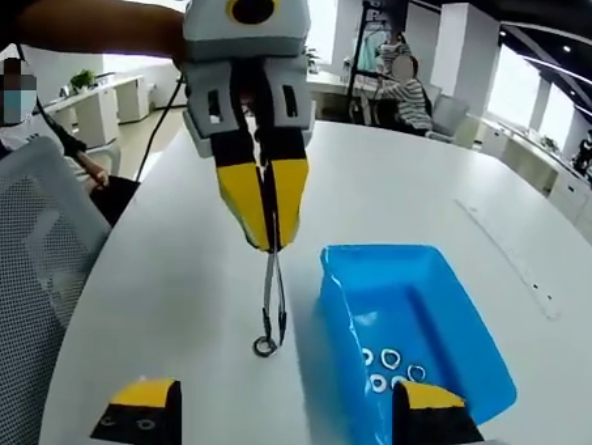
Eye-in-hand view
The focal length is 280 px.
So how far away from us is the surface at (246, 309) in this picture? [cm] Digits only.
22.9
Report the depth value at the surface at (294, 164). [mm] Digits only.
148
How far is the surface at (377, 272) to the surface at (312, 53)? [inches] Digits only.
128.2
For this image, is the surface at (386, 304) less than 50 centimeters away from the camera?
yes
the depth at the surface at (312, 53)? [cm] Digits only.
278.7
